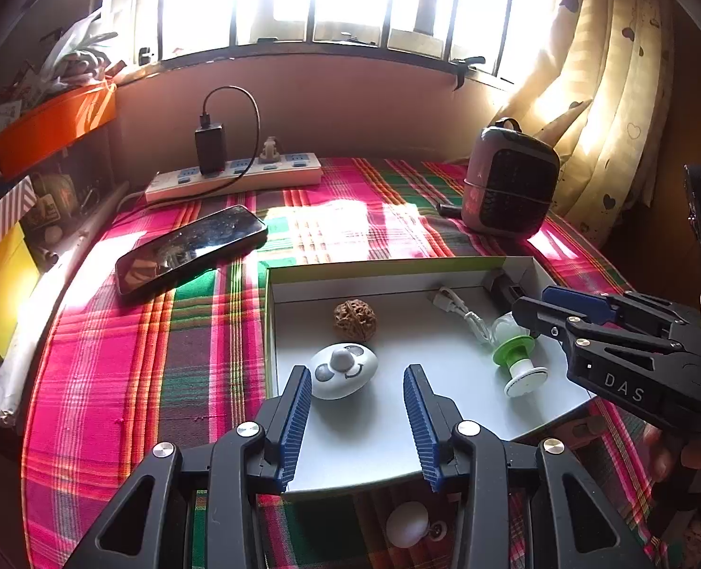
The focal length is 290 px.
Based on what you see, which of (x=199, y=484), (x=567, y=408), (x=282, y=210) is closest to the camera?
(x=199, y=484)

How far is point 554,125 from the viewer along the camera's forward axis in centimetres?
43.0

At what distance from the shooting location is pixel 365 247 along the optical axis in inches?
11.17

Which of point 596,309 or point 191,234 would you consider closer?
point 596,309

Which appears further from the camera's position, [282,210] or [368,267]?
[282,210]

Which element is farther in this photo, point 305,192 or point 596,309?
point 305,192

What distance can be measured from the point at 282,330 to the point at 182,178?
299mm

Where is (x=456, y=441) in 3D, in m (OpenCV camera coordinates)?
(0.030, 0.044, 0.070)

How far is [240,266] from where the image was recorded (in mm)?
250

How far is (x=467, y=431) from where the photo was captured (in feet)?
0.235

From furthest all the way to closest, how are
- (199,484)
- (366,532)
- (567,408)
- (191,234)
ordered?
(191,234)
(567,408)
(366,532)
(199,484)

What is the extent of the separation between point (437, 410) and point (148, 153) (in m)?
0.602

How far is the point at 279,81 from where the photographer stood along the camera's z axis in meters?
0.416

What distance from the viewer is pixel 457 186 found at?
17.61 inches

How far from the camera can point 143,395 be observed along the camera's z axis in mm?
150

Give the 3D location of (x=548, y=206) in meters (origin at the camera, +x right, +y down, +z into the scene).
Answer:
(0.240, -0.099, 0.289)

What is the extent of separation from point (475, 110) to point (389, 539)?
0.706 m

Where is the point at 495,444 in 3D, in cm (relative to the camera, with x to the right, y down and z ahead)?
(4.0, 4.4, 6.5)

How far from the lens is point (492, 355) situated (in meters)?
0.197

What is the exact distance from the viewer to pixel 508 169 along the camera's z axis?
268 mm

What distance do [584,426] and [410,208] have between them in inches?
12.13

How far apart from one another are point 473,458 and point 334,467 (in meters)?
0.099

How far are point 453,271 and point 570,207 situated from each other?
68.5cm
